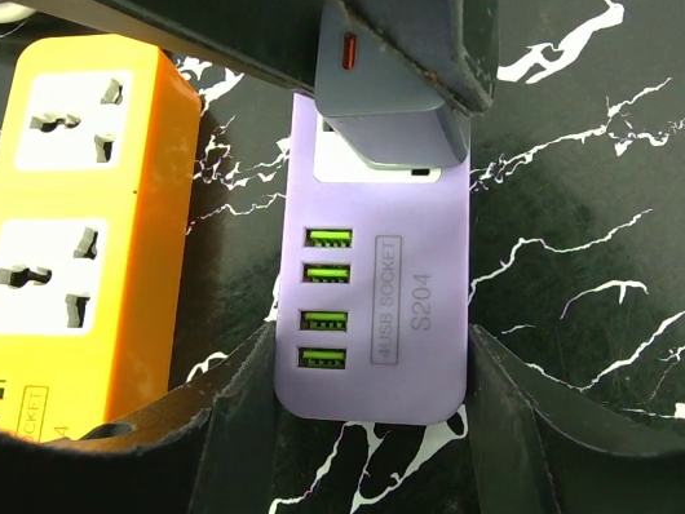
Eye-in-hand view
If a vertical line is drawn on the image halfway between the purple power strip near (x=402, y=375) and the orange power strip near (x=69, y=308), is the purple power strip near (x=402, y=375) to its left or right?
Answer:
Right.
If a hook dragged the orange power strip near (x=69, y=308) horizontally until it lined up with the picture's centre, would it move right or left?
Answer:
Right.
